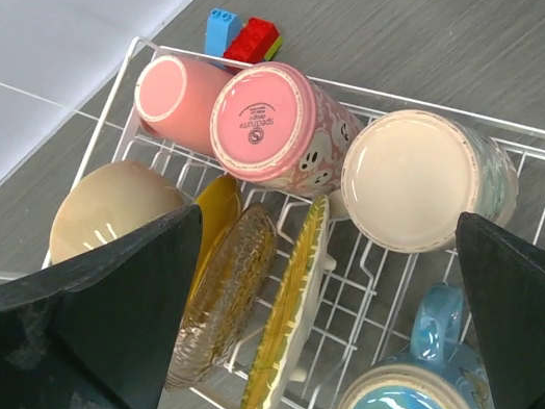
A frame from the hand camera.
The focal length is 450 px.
Question: If the cream mug @ (427, 172) were slid left in the camera's view with the gripper held still, would the two get closer?
1: yes
2: no
Answer: 1

Question: Between the pink mug @ (284, 132) and the cream mug @ (427, 172), which would min() with key set to pixel x return, the pink mug @ (284, 132) or the cream mug @ (427, 172)?
1: the pink mug
2: the cream mug
Answer: 1

